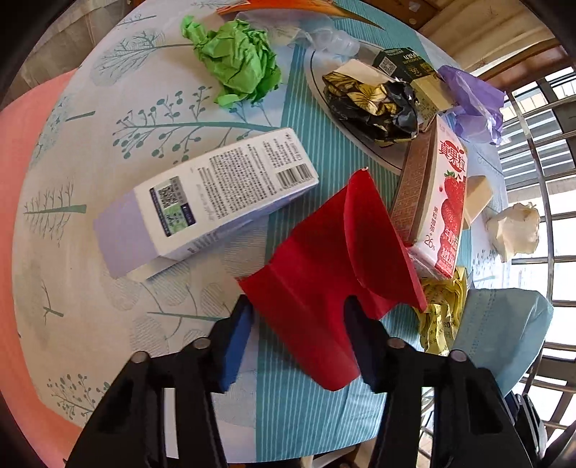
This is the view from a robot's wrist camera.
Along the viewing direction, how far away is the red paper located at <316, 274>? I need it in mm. 120mm
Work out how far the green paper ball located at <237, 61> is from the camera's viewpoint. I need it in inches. 3.9in
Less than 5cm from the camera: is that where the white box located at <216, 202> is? nope
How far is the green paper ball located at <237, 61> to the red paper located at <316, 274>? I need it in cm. 14.1cm
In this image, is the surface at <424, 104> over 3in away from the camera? yep
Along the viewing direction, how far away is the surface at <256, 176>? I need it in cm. 10.0cm
